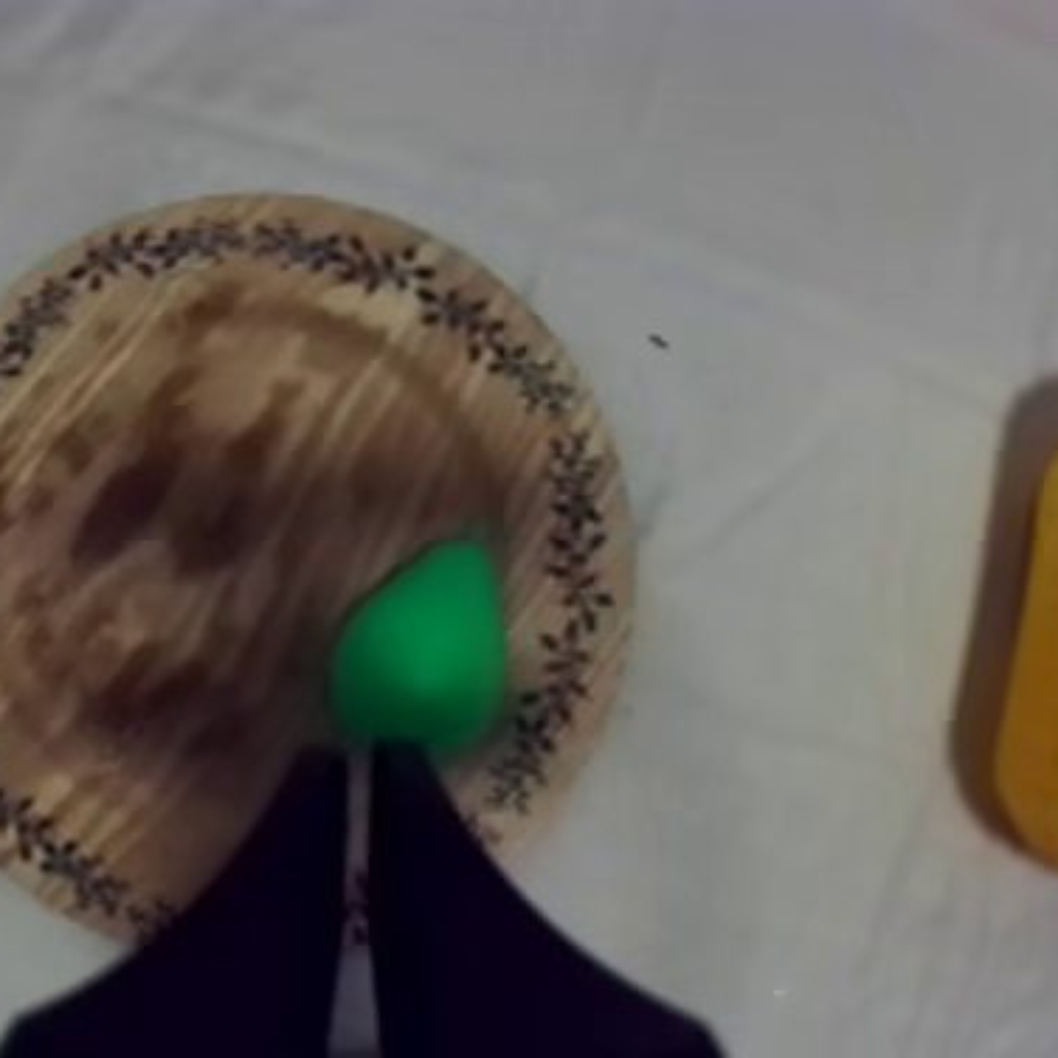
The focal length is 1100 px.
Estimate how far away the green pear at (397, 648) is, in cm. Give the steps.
Physical size ≈ 5.8 cm
Endpoints: (336, 648), (505, 648)
Size in the image = 505 − 336 = 169 px
Depth = focal length × physical size ÷ size in the image = 1100 × 5.8 ÷ 169 = 37.8 cm
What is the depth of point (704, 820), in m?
0.41
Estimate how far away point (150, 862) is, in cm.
39.8
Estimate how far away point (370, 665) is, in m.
0.36
